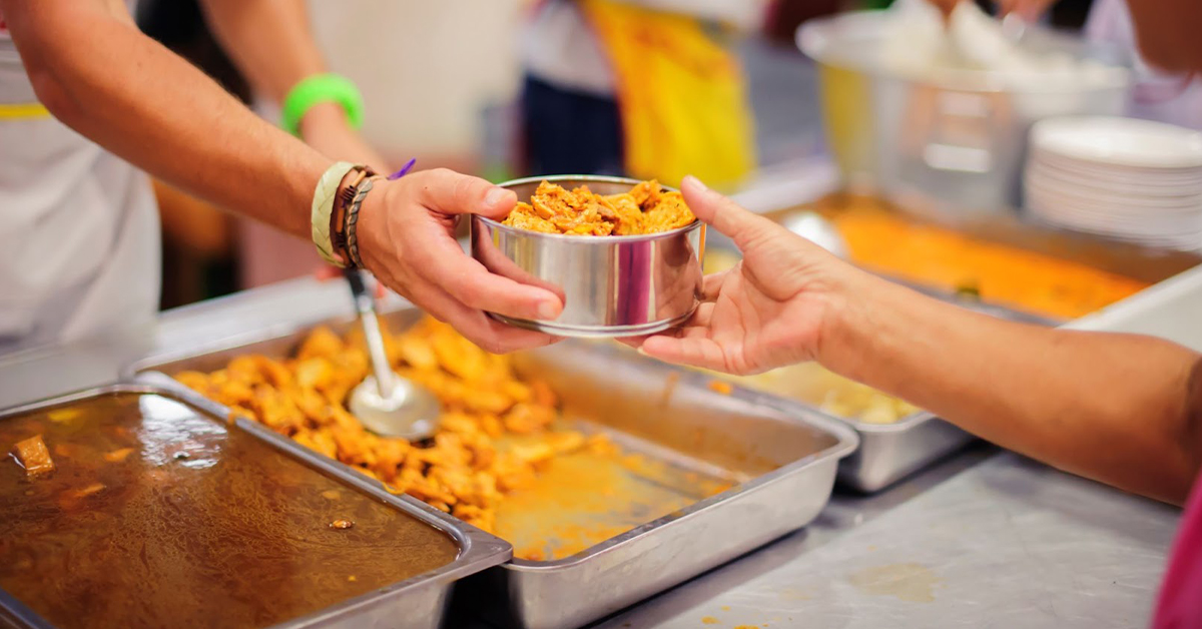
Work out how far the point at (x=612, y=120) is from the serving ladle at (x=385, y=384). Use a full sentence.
The estimated distance from the serving ladle at (x=385, y=384) to the point at (x=612, y=120) is 77.8 centimeters.

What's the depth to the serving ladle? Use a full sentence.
From the look of it, the serving ladle is 118.3 centimeters from the camera.

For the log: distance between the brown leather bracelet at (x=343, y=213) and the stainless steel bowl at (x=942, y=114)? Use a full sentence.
Going straight from the brown leather bracelet at (x=343, y=213) to the stainless steel bowl at (x=942, y=114) covers 74.5 centimeters.

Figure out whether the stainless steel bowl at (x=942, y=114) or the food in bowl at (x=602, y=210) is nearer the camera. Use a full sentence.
Out of the food in bowl at (x=602, y=210) and the stainless steel bowl at (x=942, y=114), closest to the camera is the food in bowl.

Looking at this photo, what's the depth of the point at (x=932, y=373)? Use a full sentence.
Measured from the camera, the point at (x=932, y=373) is 94.0 centimeters away.

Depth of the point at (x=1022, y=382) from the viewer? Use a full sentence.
From the viewpoint of this photo, the point at (x=1022, y=382) is 92.0 centimeters away.

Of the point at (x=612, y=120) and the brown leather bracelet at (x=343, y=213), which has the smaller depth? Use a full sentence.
Between the point at (x=612, y=120) and the brown leather bracelet at (x=343, y=213), the one that comes first in depth is the brown leather bracelet at (x=343, y=213).

